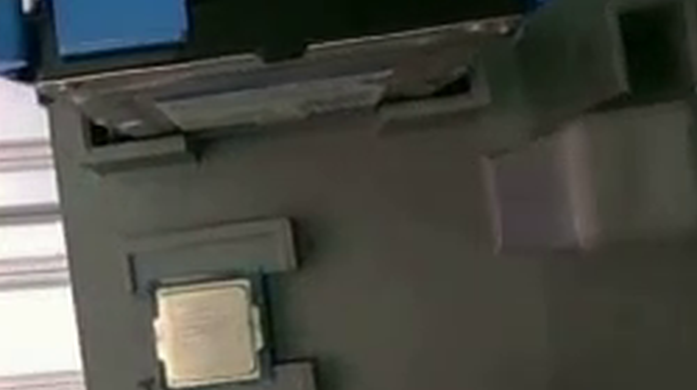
I need the width of the small square silver chip. (in centimeters) Tell me briefly.
The estimated width of the small square silver chip is 3.5 centimetres.
Guess how far the small square silver chip is from the lens. (in centimeters) Tell me briefly.
The small square silver chip sits 35.5 centimetres from the camera.
